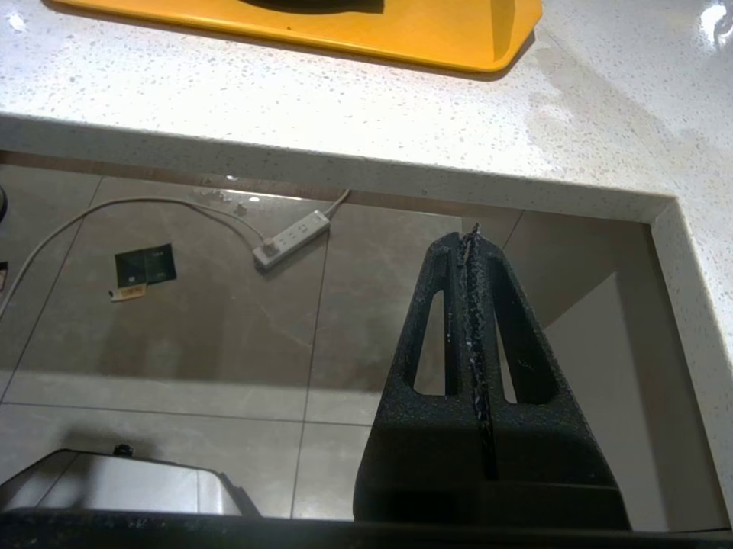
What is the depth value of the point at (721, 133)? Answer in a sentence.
Seen from the camera, the point at (721, 133) lies at a depth of 15.8 inches.
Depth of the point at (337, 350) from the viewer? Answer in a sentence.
The camera is separated from the point at (337, 350) by 45.9 inches.
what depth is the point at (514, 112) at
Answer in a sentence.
The distance from the camera to the point at (514, 112) is 15.3 inches.
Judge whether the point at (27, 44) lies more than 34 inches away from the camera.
no
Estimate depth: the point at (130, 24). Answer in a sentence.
The point at (130, 24) lies at roughly 15.8 inches from the camera.
